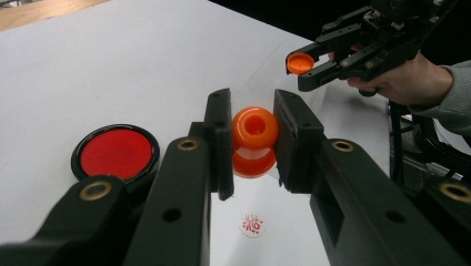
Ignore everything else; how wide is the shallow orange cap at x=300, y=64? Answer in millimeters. 27 millimeters.
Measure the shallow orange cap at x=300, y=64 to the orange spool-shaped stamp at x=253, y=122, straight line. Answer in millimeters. 177 millimeters.
